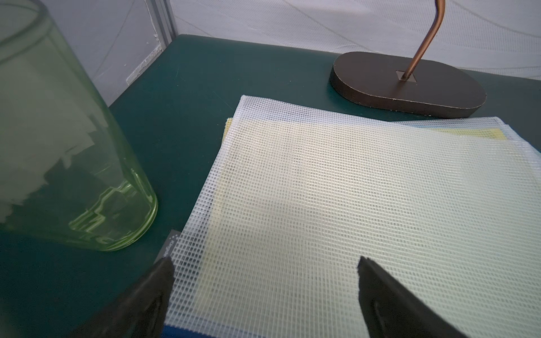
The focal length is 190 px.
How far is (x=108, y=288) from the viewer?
0.14 m

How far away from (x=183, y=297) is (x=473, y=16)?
0.53m

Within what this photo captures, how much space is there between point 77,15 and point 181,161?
0.811 feet

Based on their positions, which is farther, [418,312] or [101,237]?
[101,237]

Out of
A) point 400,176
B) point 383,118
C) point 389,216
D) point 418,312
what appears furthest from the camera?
point 383,118

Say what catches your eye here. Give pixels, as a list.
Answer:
- green glass tumbler (58, 145)

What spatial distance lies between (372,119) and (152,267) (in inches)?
10.65

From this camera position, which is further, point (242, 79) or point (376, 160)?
point (242, 79)

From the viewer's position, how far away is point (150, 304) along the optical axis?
0.258ft

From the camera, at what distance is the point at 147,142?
215 mm

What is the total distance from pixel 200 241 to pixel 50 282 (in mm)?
112

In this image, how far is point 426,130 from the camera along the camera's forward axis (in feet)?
0.75

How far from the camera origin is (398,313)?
0.223ft

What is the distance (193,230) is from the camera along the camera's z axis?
0.16 meters

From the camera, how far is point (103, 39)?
28.4cm

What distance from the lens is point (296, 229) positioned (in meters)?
0.16

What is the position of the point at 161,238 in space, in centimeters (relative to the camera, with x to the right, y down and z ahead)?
(-9.0, 5.8, 16.0)

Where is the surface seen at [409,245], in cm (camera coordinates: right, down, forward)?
(11.2, 6.0, 15.1)
